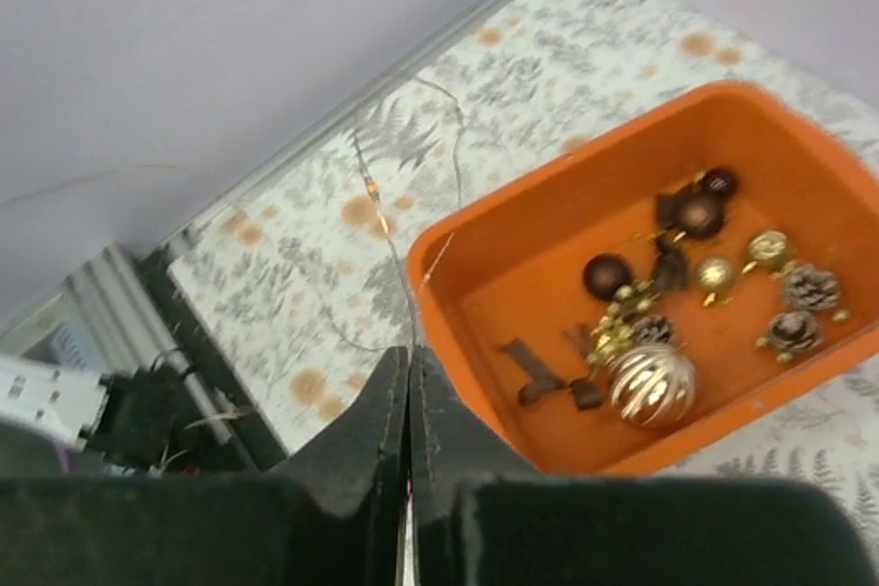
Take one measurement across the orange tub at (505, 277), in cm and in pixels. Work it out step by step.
Actual span ≈ 28.3 cm
Edges: (598, 140), (749, 421)
Apparent span = √((749 - 598)² + (421 - 140)²) = 319 px
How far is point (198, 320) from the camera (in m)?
0.77
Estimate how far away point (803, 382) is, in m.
0.48
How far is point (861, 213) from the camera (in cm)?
53.7
